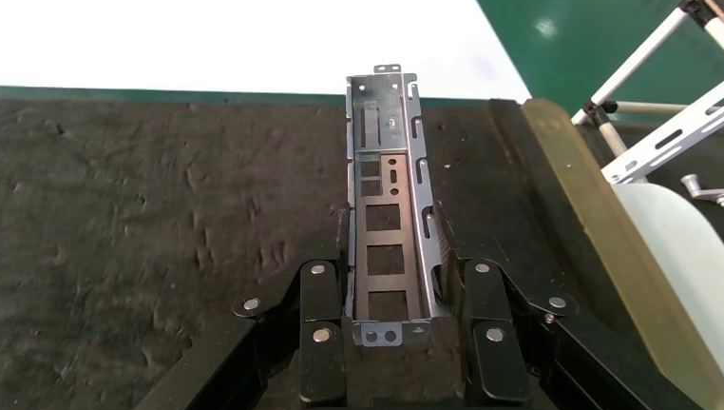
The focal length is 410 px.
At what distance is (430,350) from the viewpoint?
18.7 cm

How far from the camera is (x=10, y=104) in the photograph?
0.200 m

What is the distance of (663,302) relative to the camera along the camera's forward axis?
0.760 feet

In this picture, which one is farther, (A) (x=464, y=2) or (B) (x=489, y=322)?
(A) (x=464, y=2)

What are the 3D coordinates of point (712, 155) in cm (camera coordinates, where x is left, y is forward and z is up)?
(-95.4, 110.5, 13.5)

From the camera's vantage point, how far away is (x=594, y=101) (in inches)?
39.34

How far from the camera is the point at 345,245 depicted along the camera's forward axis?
136 mm

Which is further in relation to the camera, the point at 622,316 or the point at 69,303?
the point at 622,316

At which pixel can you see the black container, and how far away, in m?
[136,219], 0.184 m

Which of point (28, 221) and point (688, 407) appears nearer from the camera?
point (688, 407)

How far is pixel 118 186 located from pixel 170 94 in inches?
2.64

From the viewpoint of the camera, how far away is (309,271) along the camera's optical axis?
11.8 centimetres

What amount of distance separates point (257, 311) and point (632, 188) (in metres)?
0.359

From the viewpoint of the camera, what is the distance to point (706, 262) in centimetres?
32.6

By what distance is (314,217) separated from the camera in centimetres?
20.8

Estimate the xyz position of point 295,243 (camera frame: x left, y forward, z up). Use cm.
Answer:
(3.1, 19.8, -1.8)

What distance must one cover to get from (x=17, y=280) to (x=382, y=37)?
1.406ft
